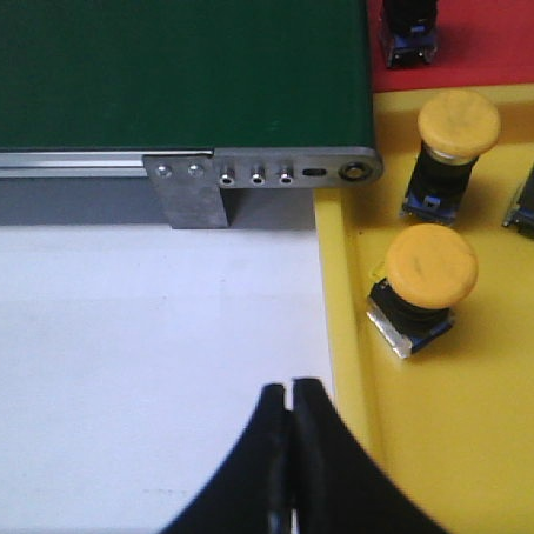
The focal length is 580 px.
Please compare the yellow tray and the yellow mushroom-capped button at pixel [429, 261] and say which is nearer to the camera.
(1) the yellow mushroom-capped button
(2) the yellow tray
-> (1)
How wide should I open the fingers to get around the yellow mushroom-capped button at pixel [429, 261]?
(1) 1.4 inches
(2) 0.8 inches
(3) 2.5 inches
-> (1)
